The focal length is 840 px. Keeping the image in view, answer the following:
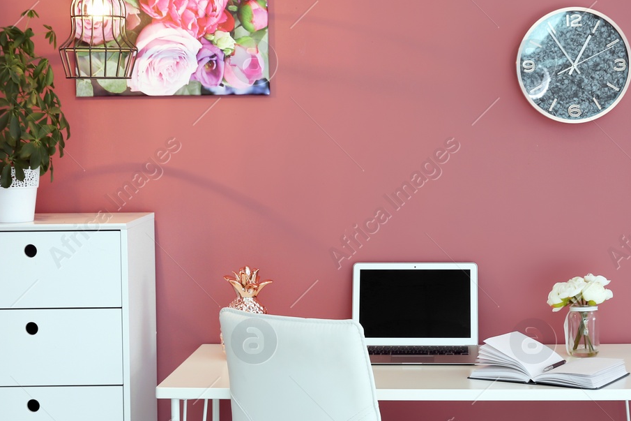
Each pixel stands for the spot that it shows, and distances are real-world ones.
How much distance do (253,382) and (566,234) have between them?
1140 mm

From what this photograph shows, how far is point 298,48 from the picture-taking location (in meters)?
2.57

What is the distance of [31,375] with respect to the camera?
7.59 ft

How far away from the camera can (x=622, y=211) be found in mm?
2489

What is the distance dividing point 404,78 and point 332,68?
0.72 ft

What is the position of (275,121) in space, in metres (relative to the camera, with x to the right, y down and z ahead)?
(-0.12, -0.27, 2.59)

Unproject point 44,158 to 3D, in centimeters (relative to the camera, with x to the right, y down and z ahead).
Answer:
(-73, -14, 236)

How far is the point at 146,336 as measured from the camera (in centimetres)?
250

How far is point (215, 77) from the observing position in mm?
2583

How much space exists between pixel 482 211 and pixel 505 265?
0.18 meters

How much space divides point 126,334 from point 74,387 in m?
0.19

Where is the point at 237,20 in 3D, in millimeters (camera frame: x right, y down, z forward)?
(-234, -575, 2567)

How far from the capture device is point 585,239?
2512 millimetres

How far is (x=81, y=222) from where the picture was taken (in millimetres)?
2346

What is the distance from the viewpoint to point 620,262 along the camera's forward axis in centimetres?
250

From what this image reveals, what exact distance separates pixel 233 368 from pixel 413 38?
1.17 m

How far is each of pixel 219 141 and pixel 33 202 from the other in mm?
562

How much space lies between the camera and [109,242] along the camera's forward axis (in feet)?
7.55
